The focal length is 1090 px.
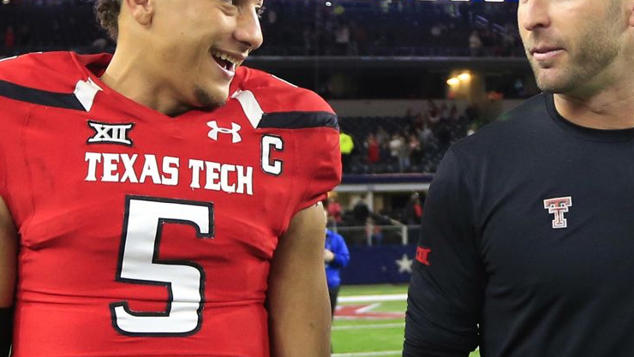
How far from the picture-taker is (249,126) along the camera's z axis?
214cm

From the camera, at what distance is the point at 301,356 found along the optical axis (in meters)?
2.12

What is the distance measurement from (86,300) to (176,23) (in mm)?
545

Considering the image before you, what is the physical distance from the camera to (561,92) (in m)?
2.06

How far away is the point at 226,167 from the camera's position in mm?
2062

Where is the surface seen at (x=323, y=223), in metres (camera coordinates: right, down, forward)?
(0.01, 0.09, 2.18)

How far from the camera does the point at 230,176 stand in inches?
80.9

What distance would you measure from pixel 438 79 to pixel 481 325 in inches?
1253

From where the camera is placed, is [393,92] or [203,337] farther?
[393,92]

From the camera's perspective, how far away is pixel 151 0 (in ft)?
6.90

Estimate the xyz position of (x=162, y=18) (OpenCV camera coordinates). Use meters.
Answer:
(-0.30, -0.31, 2.09)

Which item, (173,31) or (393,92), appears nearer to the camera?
(173,31)

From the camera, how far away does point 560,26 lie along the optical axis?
2019 mm

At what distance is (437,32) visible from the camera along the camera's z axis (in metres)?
33.1

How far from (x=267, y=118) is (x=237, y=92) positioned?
0.31 feet

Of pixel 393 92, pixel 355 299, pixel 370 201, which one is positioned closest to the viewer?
pixel 355 299

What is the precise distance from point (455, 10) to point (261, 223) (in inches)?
1261

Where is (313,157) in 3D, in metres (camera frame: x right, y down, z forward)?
(-0.01, -0.04, 2.17)

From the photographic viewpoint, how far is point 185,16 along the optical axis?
207cm

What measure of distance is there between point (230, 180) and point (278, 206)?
108 mm

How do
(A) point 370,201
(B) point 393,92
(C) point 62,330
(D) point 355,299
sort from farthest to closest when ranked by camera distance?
(B) point 393,92, (A) point 370,201, (D) point 355,299, (C) point 62,330

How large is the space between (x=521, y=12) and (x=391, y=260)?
57.8 feet

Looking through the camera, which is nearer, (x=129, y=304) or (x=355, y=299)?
(x=129, y=304)
